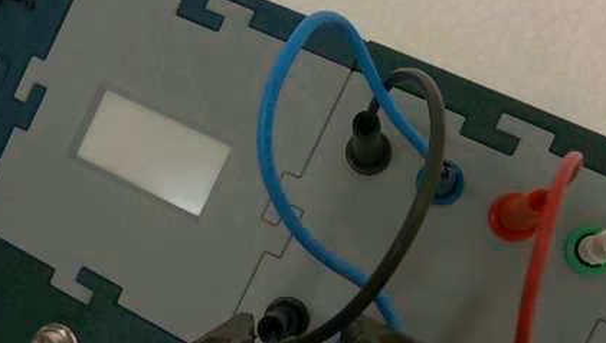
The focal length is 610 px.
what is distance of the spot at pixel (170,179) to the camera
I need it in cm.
19.7 cm

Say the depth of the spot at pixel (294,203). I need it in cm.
18.9 cm

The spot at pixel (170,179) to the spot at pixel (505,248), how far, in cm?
10.5 cm

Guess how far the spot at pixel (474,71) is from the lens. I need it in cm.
27.7 cm

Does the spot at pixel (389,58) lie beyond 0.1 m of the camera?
yep

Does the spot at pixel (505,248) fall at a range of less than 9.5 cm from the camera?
nope

